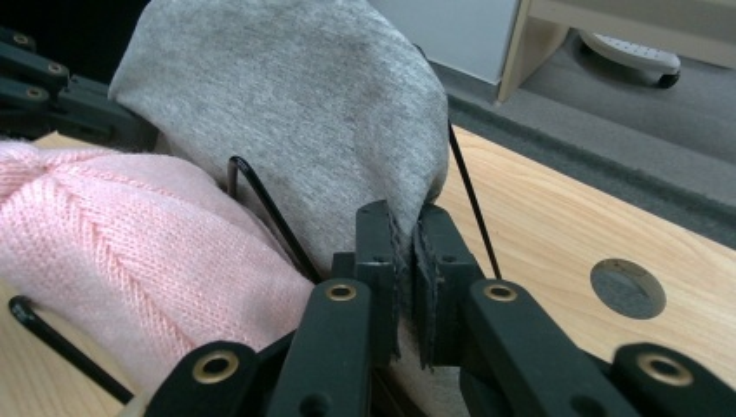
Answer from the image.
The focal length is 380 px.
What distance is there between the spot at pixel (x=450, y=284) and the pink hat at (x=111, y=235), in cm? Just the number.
7.6
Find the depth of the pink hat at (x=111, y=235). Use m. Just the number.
0.085
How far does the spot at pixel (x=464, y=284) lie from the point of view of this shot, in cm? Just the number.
7.7
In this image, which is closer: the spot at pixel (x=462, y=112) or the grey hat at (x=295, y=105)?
grey hat at (x=295, y=105)
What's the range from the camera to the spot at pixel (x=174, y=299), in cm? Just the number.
8.7
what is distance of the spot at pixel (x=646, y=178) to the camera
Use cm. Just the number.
112.8
